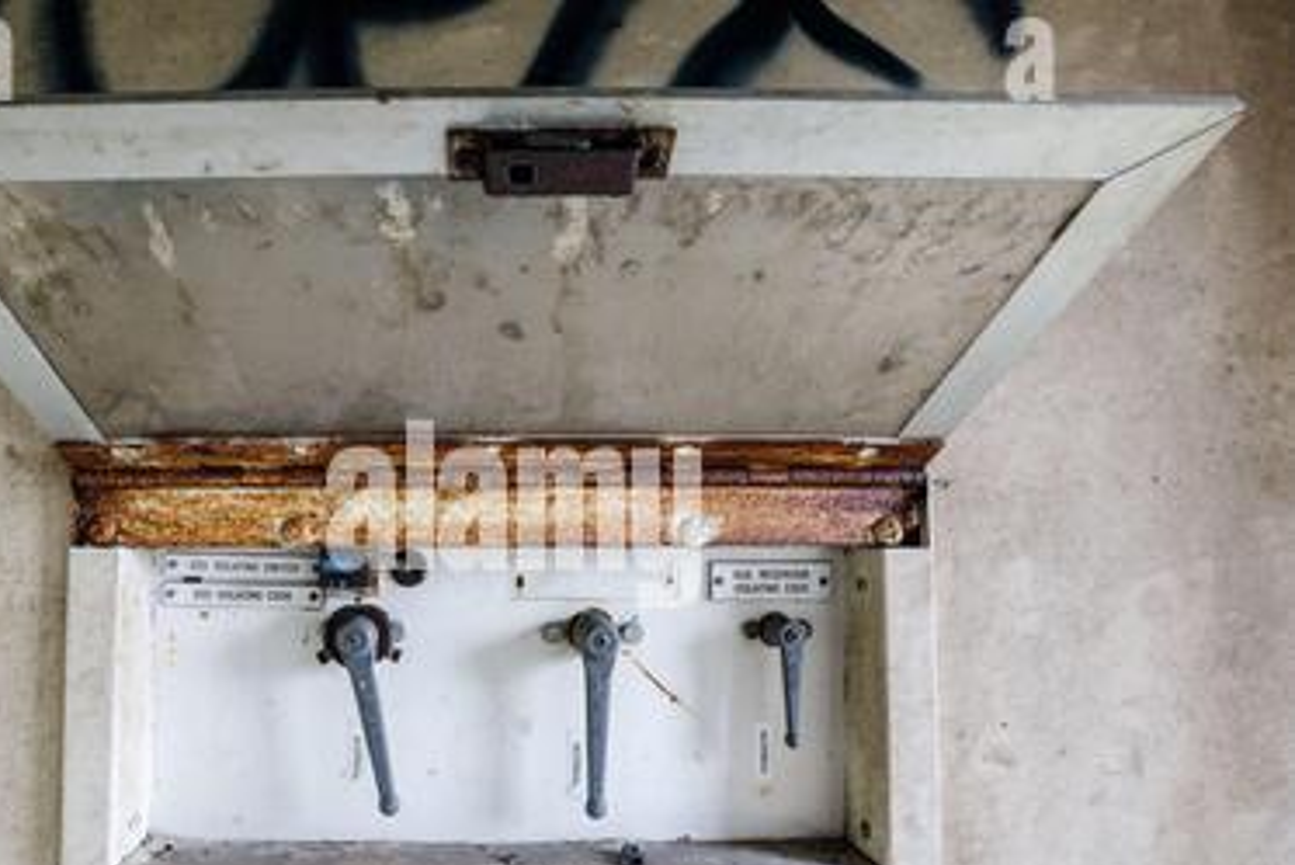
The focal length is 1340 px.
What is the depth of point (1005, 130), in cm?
52.4
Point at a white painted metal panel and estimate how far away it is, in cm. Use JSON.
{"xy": [494, 724], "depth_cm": 75.7}
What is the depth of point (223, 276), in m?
0.587
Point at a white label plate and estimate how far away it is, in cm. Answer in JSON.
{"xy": [772, 581], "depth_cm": 75.8}
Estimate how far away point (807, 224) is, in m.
0.563
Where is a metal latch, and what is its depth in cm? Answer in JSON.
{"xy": [560, 161], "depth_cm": 51.5}
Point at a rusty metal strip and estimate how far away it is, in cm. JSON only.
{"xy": [324, 453], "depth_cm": 70.4}
